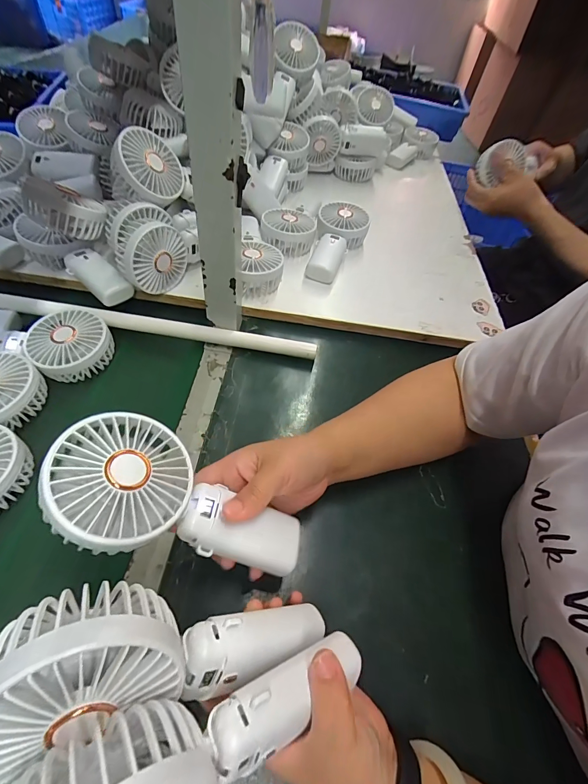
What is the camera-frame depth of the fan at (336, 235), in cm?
57.2
